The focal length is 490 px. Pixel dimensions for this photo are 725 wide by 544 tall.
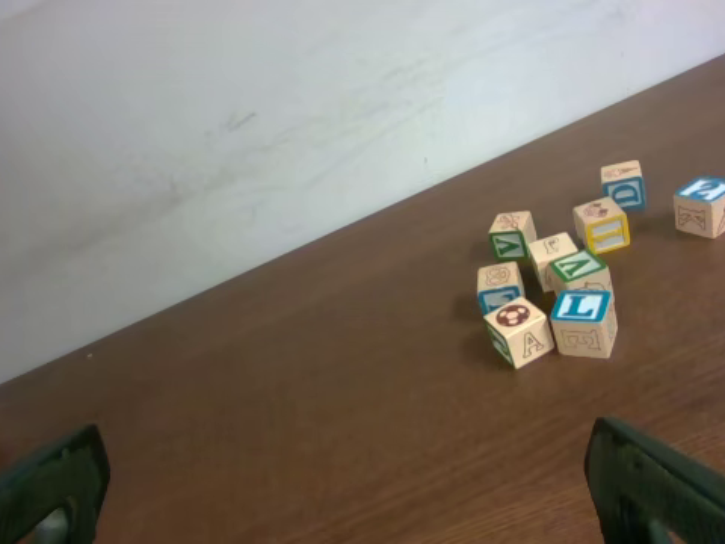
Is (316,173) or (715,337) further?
(316,173)

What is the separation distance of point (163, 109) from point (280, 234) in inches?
7.79

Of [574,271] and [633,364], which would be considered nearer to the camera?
[633,364]

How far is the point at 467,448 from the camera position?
0.292 m

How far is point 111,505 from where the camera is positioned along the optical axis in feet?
1.213

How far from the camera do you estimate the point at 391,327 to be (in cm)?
41.9

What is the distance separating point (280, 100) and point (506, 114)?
276 millimetres

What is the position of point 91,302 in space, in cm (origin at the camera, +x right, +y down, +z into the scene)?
(-35.4, 4.0, 62.9)

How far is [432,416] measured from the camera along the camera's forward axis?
32.2 centimetres

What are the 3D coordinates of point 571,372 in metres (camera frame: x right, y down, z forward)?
(0.130, 0.063, 0.308)

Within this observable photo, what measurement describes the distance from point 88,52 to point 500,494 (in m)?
0.560

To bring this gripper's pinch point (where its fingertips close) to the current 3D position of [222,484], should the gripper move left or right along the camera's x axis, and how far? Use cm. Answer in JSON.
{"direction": "left", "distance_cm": 9.6}

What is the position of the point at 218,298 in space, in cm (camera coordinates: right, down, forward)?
(-18.0, 3.3, 60.6)

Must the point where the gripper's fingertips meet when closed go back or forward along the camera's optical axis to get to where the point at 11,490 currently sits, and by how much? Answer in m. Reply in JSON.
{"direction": "back", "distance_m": 0.028}

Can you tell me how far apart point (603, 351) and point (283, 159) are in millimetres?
416

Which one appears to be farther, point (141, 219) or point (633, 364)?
point (141, 219)

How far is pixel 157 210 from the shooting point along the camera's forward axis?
590 millimetres

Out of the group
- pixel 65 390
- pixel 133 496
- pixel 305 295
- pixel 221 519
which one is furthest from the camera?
pixel 65 390

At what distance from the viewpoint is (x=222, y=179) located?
0.585 m

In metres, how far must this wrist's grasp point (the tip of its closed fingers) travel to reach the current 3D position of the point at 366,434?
0.248

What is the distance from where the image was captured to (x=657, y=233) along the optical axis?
0.386 metres

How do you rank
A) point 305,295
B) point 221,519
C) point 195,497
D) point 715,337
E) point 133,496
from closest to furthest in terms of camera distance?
1. point 715,337
2. point 221,519
3. point 195,497
4. point 133,496
5. point 305,295

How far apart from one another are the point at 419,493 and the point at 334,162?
417 millimetres

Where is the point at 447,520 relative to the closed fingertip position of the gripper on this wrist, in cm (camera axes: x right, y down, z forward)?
(4.8, 9.8, 16.4)

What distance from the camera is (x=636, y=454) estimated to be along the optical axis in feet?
0.265

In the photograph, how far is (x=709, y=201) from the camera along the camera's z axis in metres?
0.341

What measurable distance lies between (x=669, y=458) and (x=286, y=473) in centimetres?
29.1
